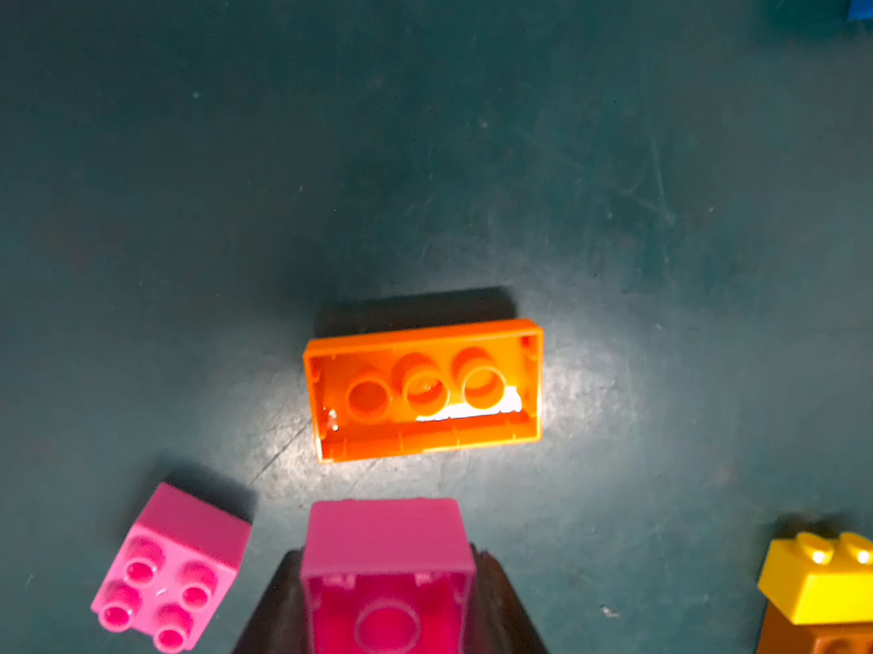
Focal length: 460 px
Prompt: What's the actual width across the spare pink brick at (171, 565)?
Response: Around 3.1cm

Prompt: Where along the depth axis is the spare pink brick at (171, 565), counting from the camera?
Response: Around 12.8cm

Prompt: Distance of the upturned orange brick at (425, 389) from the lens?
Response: Around 12.7cm

